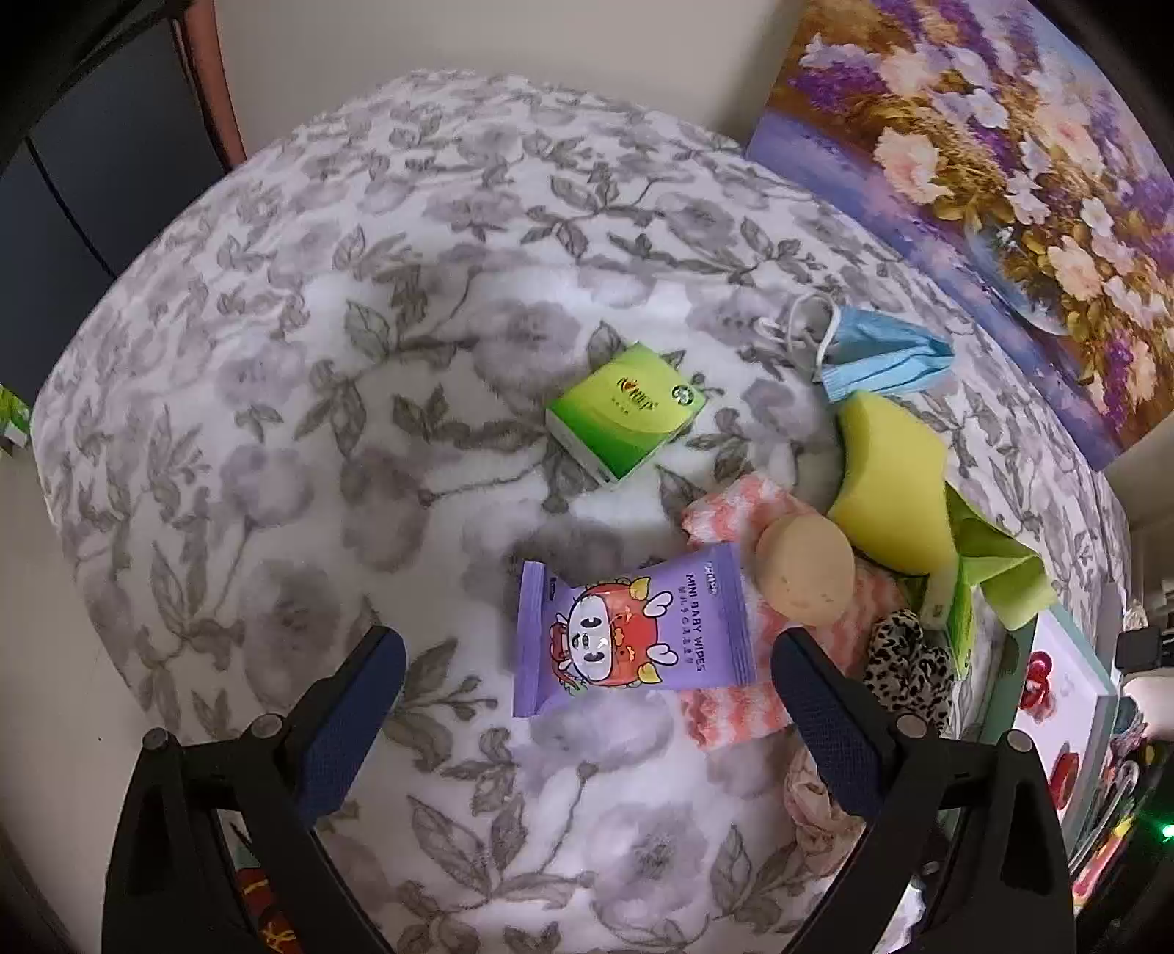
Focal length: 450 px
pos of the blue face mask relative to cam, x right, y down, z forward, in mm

[166, -82, 203]

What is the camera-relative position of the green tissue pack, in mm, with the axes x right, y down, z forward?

[20, -42, 200]

